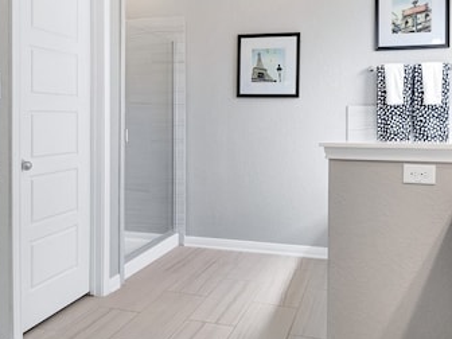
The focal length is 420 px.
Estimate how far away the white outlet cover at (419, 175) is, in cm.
167.5
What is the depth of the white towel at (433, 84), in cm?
313.5
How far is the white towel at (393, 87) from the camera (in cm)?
322.1
